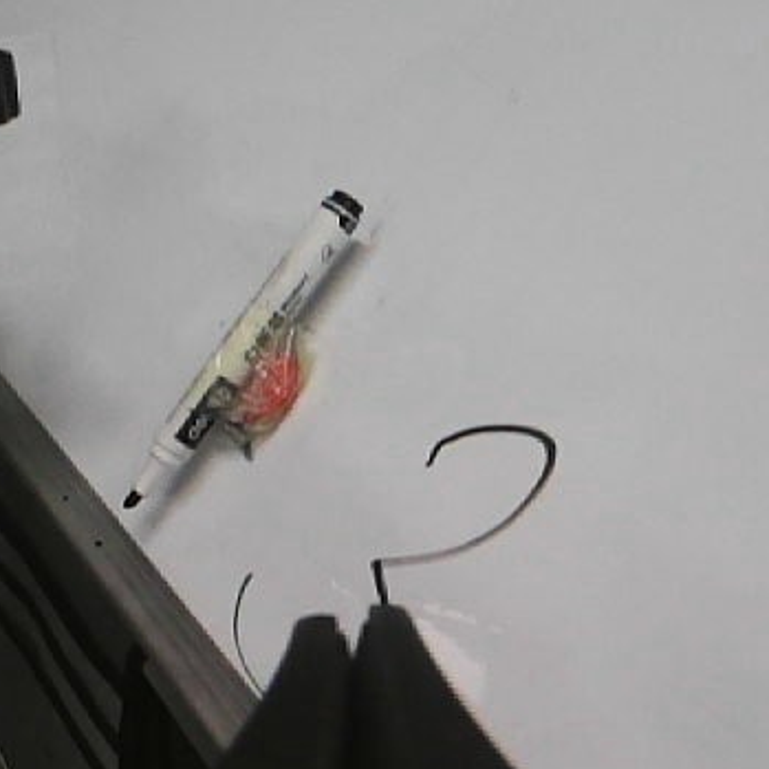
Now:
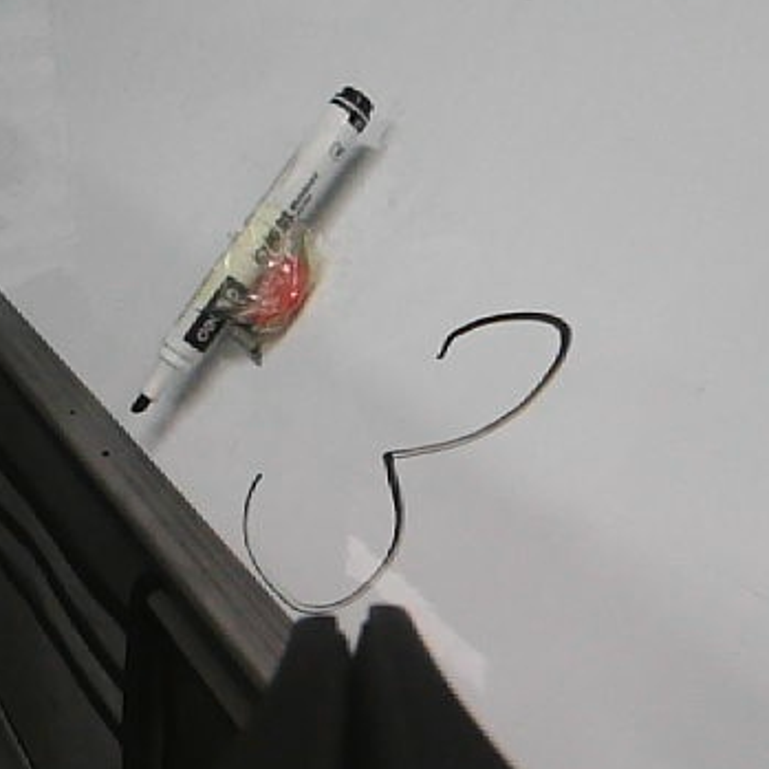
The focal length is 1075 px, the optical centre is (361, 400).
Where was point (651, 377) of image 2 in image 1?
[631, 501]
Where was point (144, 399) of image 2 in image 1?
[135, 496]
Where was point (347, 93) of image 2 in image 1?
[337, 197]
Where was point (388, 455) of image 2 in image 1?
[377, 562]
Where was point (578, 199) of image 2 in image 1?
[561, 312]
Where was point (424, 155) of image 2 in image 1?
[412, 255]
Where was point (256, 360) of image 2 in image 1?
[248, 455]
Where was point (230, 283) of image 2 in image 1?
[221, 382]
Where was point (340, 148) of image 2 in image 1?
[331, 250]
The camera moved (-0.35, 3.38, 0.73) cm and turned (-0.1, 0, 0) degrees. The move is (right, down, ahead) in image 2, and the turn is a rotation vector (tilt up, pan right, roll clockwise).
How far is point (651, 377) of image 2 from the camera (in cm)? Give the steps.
Same point in image 1: (631, 501)
Lens distortion: small
With the camera's turn undone = (631, 501) rotated by (0.1, 0, 0) degrees = (631, 499)
Shift in y = 499 - 377 = 122 px
Pixels from centre = 499 - 400 = 99 px
Depth = (focal length * move down - pixels from centre * move ahead) / shift = (1075 * 3.38 - 99 * 0.73) / 122 = (3633.5 - 72.27) / 122 = 3561.23 / 122 = 29.2 cm
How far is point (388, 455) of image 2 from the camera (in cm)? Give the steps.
Same point in image 1: (377, 562)
Lens distortion: small
With the camera's turn undone = (377, 562) rotated by (0.1, 0, 0) degrees = (377, 560)
Shift in y = 560 - 455 = 105 px
Pixels from centre = 560 - 400 = 160 px
Depth = (focal length * move down - pixels from centre * move ahead) / shift = (1075 * 3.38 - 160 * 0.73) / 105 = (3633.5 - 116.8) / 105 = 3516.7 / 105 = 33.5 cm
